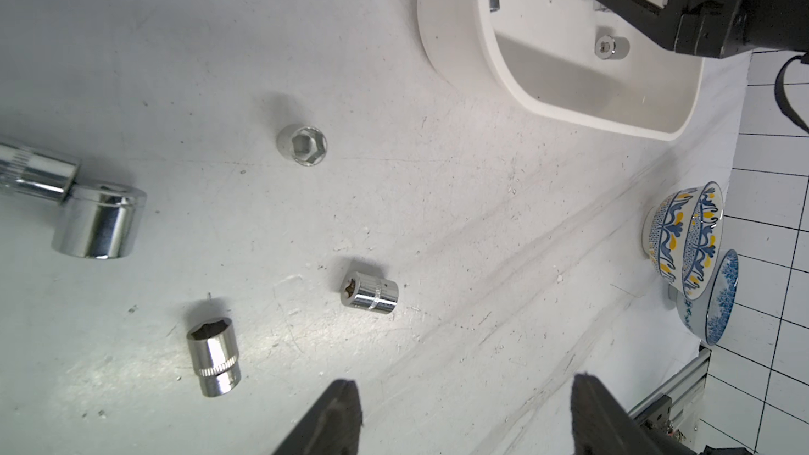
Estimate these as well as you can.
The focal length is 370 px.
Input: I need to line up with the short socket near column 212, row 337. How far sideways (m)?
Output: Should be 0.094m left.
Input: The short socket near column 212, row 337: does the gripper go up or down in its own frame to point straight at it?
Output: It's down.
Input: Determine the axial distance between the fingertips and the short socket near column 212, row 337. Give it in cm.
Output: Close to 4.2cm.
